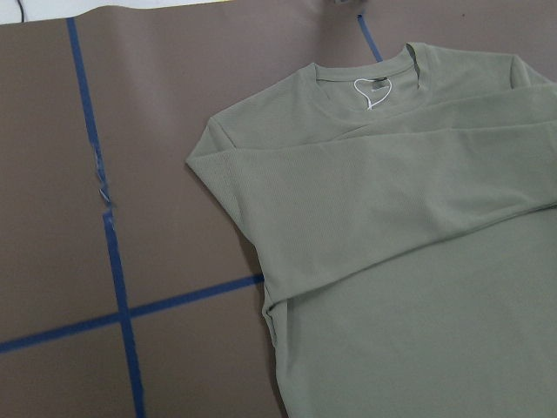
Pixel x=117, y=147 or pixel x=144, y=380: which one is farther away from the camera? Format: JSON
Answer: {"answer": "pixel x=117, y=147"}
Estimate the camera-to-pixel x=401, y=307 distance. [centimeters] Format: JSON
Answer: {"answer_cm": 44.0}
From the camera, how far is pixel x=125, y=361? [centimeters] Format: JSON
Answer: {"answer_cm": 37.5}
